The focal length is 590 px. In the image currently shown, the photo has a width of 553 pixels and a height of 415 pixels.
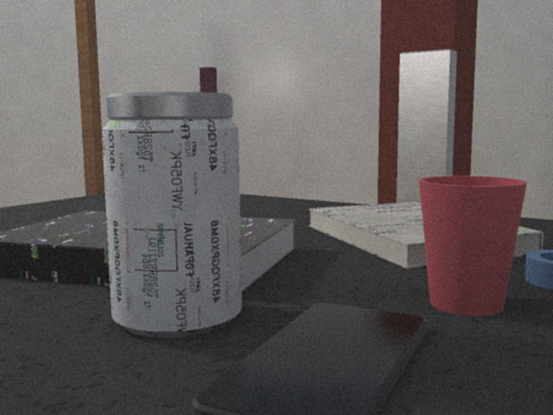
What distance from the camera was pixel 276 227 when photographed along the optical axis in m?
0.516

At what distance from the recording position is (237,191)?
0.351 metres

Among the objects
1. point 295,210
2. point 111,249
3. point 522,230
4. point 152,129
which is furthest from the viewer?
point 295,210

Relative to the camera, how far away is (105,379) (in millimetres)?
284

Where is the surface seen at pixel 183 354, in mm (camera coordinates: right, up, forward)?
(-50, -78, 314)

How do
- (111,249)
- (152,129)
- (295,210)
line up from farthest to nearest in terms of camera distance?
(295,210)
(111,249)
(152,129)

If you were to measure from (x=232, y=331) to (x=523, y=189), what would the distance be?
0.645 feet

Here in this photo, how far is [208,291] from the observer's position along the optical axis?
1.098ft

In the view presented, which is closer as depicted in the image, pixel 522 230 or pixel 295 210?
pixel 522 230

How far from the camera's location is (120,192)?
326 mm

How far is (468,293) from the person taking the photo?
1.203 feet

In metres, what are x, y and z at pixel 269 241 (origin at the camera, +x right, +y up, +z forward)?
(-0.006, -0.028, 0.484)

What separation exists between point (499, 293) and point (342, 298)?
10.3 centimetres

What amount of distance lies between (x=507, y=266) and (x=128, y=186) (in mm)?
237

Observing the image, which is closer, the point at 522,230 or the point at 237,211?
the point at 237,211

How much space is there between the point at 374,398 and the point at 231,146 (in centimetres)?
16.3

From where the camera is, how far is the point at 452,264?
1.203 ft

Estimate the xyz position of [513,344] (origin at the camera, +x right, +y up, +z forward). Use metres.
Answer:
(0.131, -0.076, 0.323)

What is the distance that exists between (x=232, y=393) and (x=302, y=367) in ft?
0.132

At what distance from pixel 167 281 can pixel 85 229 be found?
219 mm

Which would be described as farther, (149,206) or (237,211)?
(237,211)

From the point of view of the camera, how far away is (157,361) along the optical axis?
0.304 m

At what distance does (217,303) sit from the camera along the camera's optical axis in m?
0.340
